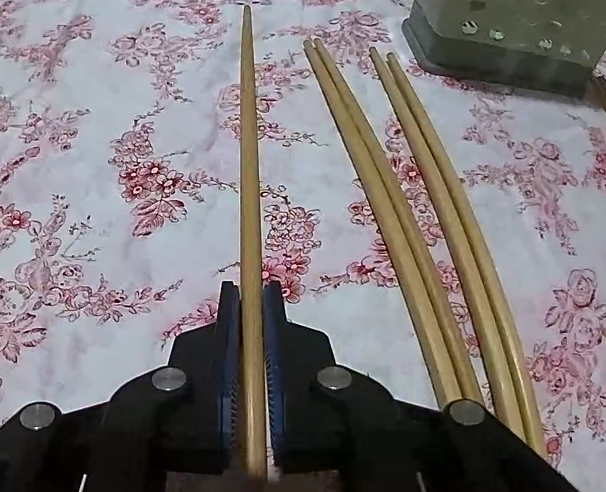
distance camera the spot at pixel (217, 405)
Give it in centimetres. 7.6 centimetres
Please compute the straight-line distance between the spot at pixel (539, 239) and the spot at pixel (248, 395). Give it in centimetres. 12.8 centimetres
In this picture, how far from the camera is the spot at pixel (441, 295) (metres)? 0.137 metres
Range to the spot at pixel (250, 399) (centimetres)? 11.1 centimetres
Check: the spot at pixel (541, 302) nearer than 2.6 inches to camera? no
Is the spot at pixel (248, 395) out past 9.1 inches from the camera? no
